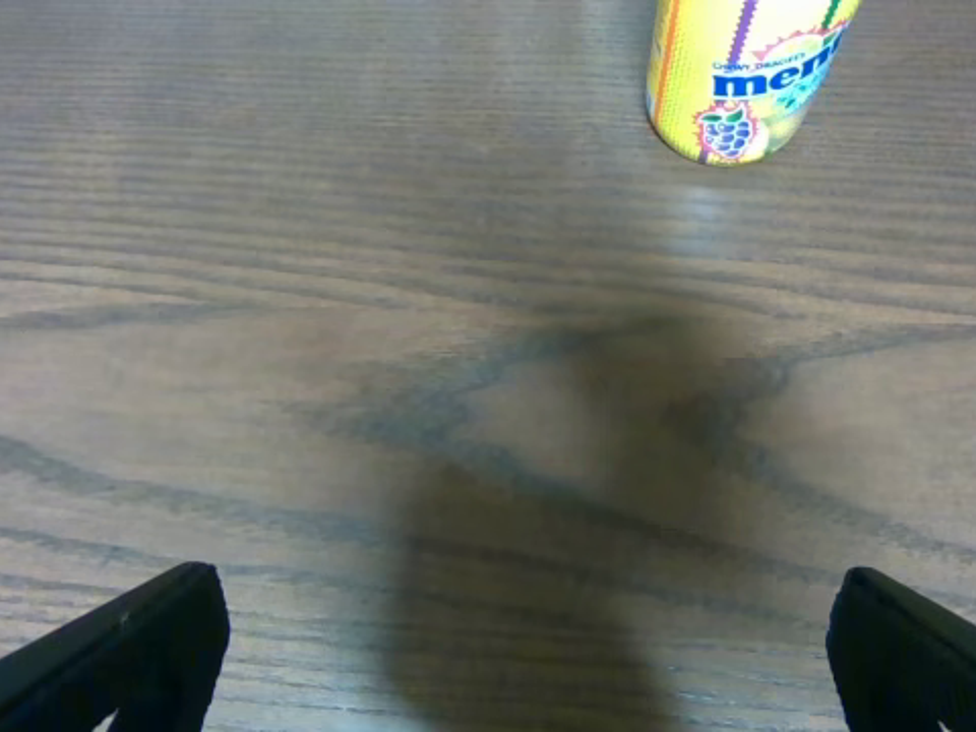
Distance and direction, both horizontal and vertical, from the gripper's aim to the yellow can located at (x=741, y=74)? No need to be exact. Answer in a sentence. Answer: Getting the TCP in line with the yellow can located at (x=741, y=74) takes 65 mm right and 64 mm up.
What is the remaining forward travel for the fingers to reach the yellow can located at (x=741, y=74)? No need to be exact. Answer in a sentence. Answer: Only counting the approach direction, the yellow can located at (x=741, y=74) is forward of the fingertip plane by 142 mm.
